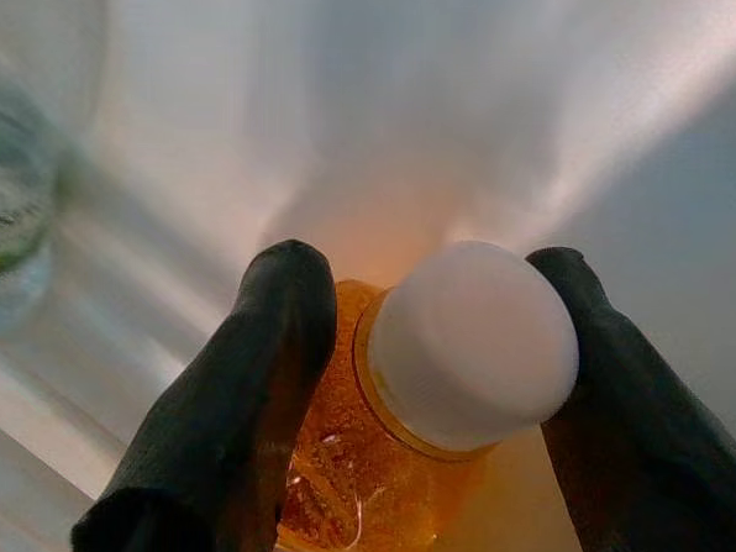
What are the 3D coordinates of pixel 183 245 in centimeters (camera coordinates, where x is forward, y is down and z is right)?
(14.2, -0.9, -5.2)

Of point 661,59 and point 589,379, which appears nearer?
point 589,379

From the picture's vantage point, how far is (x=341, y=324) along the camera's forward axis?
3.46 inches

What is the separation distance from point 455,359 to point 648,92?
7.3 cm

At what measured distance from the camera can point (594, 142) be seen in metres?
0.104

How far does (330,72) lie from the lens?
0.110 meters

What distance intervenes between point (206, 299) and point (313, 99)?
2.64 inches

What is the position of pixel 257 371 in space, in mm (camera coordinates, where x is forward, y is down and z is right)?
(63, 12, -14)

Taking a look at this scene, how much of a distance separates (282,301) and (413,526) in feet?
0.160

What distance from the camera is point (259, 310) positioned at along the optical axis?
0.237 ft

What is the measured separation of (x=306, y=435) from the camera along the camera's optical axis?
84mm

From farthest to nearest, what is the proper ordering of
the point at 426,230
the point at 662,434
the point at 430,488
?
the point at 426,230, the point at 430,488, the point at 662,434

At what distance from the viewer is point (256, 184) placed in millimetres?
127

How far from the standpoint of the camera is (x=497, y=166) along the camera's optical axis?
0.111 meters

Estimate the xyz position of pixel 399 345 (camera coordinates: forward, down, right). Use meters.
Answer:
(0.070, 0.010, 0.004)

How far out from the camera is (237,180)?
128mm

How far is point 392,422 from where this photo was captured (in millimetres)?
78

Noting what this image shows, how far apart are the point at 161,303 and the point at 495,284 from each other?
0.380 feet

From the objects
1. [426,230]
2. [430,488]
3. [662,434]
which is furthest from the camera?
[426,230]

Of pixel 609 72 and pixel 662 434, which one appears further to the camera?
pixel 609 72

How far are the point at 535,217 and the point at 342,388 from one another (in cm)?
6.1

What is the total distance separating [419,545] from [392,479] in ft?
0.056

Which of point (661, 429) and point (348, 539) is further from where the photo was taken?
point (348, 539)
